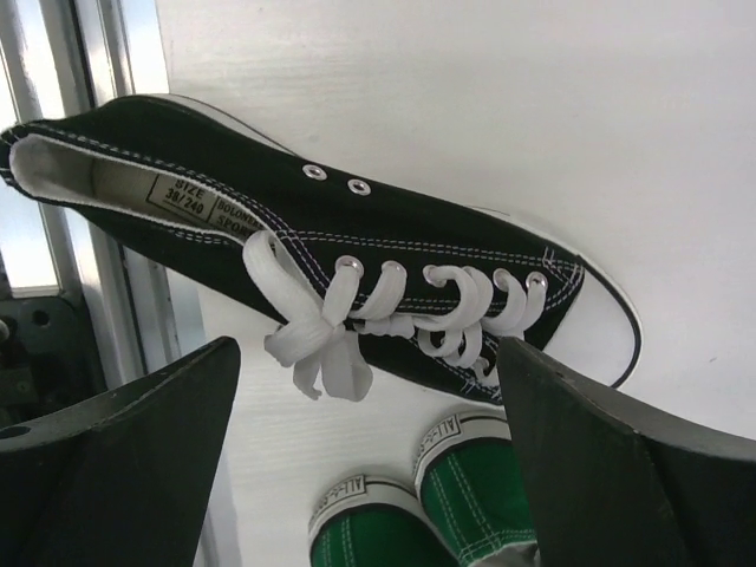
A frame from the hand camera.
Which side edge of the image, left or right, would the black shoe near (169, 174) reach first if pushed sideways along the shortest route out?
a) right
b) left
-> b
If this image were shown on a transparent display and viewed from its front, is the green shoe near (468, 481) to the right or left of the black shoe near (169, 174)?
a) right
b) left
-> a
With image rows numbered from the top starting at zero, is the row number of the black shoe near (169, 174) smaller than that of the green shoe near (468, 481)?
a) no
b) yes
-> b
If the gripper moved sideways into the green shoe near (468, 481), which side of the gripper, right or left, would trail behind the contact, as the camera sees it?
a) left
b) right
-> a
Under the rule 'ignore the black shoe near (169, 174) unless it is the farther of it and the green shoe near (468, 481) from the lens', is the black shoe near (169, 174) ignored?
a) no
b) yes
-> b
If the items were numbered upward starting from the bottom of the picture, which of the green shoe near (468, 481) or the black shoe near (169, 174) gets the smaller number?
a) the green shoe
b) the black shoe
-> a
